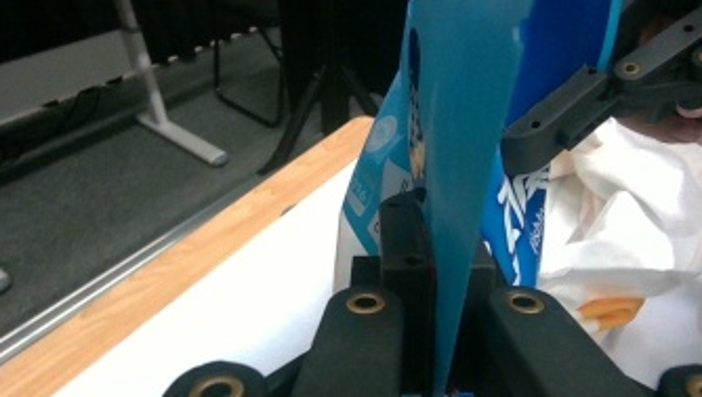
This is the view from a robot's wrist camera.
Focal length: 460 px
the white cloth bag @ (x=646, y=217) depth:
446 millimeters.
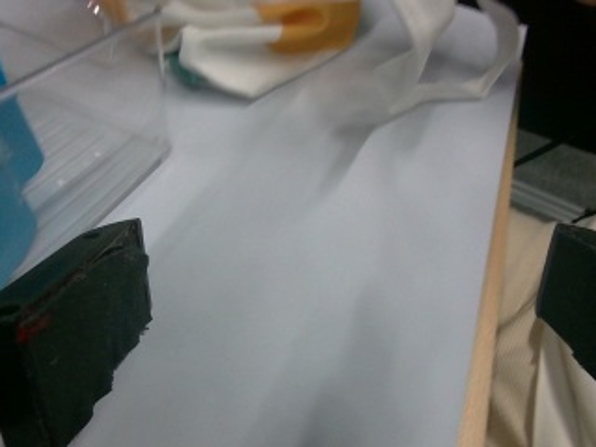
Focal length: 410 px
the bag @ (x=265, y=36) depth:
257 millimeters.
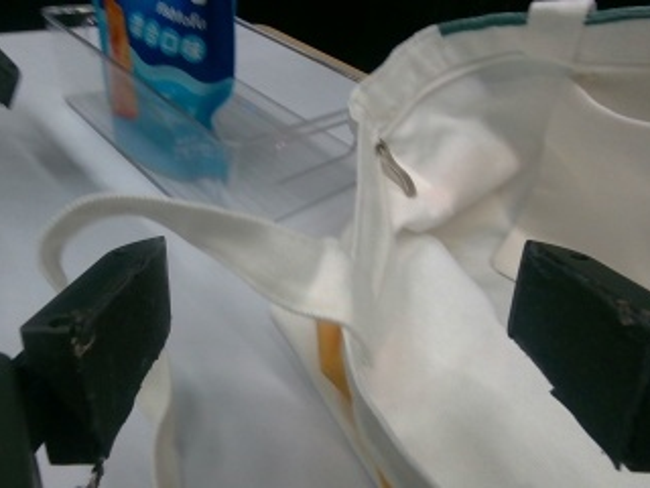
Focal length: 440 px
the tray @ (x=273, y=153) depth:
262 millimeters.
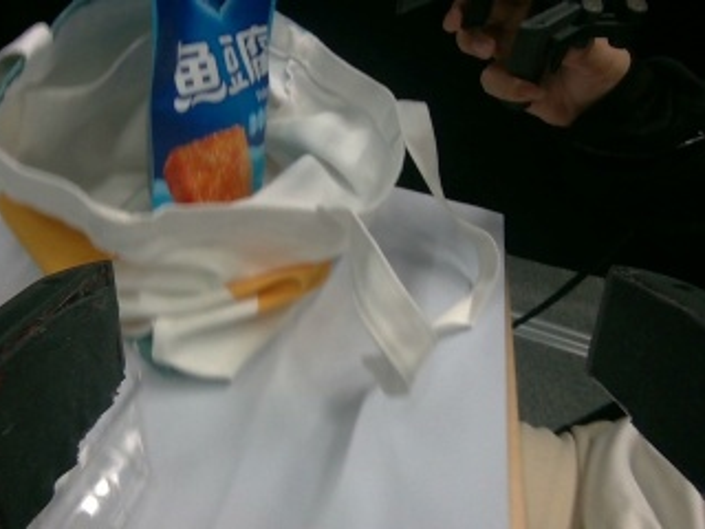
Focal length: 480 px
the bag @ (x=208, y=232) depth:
247 millimeters.
